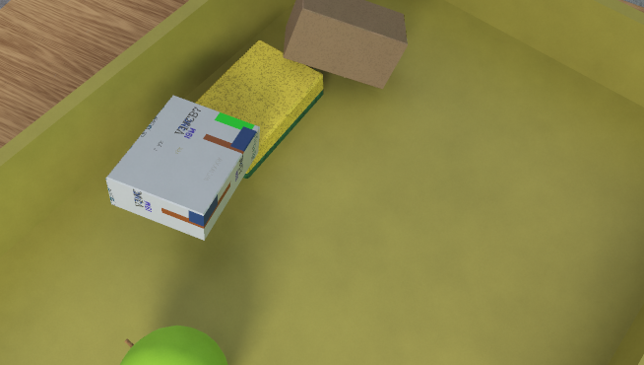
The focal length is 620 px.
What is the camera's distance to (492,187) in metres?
0.473

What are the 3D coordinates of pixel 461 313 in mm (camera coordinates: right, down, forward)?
(96, 90, 424)

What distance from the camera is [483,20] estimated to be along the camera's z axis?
22.09 inches

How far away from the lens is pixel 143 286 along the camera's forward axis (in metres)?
0.439

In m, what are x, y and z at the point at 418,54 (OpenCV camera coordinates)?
(0.084, -0.111, 0.543)

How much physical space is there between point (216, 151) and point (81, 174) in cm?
12.1

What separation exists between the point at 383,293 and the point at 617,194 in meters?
0.197

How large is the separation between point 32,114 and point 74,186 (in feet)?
0.302

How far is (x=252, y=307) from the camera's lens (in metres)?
0.430

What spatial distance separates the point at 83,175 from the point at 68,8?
19.6 cm

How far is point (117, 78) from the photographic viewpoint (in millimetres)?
449

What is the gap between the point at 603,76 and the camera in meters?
0.515

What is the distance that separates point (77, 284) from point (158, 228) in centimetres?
6.7

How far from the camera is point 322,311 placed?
0.427 m

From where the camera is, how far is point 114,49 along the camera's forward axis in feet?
1.828

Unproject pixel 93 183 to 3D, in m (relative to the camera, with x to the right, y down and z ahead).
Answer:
(-0.176, 0.001, 0.483)

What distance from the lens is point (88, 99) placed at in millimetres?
437
